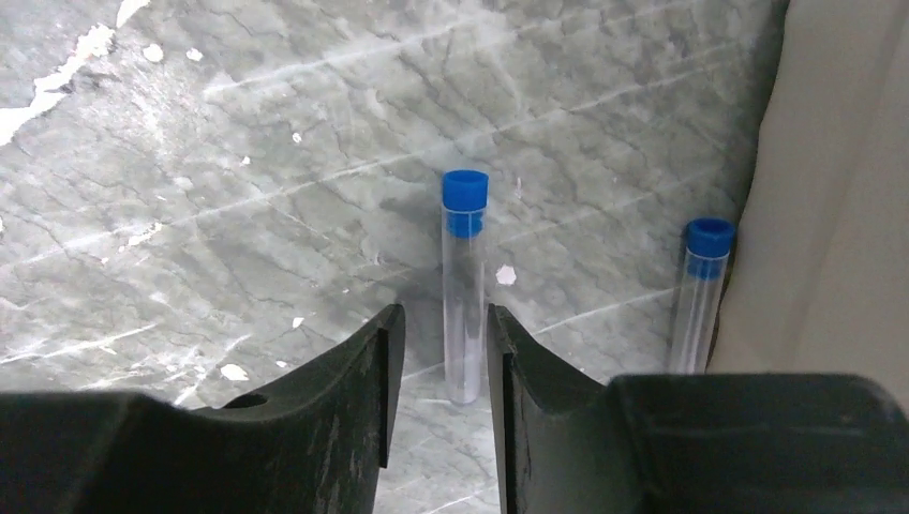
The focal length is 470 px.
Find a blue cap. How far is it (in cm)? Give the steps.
Pixel: (465, 182)
Edges: (465, 169), (465, 238)
Size in pixels = 238 - 169 = 69 px
Physical size ≈ 2.0 cm
Distance from the camera = focal length × physical size / size in pixels = 470 × 2.0 / 69 = 13.6 cm
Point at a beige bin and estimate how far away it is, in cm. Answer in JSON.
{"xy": [816, 302], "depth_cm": 12.0}
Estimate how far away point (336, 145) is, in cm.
12.5
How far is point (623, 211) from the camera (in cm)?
15.0
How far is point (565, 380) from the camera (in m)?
0.082
